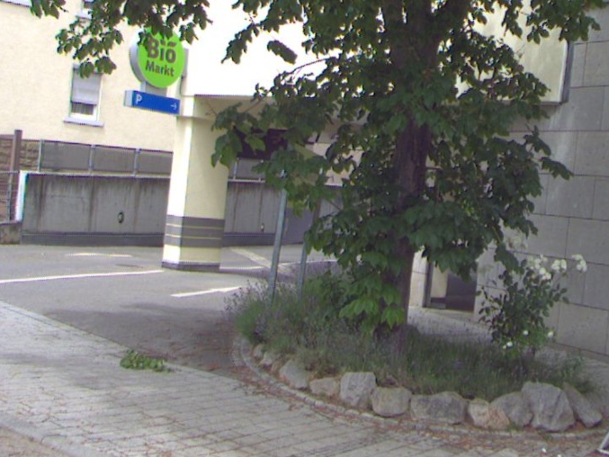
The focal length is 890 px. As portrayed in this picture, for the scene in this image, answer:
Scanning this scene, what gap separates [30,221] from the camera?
649 inches

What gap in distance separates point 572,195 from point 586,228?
18.1 inches

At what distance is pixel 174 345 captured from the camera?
29.1 ft

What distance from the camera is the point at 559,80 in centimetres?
1092

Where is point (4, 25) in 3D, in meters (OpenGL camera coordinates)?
(-8.66, 5.68, -26.38)

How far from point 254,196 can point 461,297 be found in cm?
983

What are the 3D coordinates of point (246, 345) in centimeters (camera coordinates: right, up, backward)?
(-57, -114, -903)

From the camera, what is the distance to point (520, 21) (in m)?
6.15

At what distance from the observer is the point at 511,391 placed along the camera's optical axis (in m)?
7.26

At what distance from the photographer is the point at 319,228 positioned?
760cm

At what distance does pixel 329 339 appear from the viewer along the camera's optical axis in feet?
25.8

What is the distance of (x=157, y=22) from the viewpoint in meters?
6.89

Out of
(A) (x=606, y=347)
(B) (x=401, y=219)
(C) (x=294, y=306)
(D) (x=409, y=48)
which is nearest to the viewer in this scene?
(D) (x=409, y=48)

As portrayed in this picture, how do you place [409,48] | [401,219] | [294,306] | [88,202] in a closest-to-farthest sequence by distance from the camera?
[409,48]
[401,219]
[294,306]
[88,202]

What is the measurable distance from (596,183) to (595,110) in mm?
853

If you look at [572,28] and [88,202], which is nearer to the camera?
[572,28]

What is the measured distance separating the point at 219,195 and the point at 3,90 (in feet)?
43.2

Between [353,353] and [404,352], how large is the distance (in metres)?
0.43

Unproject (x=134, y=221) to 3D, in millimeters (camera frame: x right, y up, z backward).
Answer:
(-3658, 150, -19568)

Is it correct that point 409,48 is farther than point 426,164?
No

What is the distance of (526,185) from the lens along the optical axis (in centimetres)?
666

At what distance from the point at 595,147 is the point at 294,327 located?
15.1ft

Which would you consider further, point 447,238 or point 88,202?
point 88,202
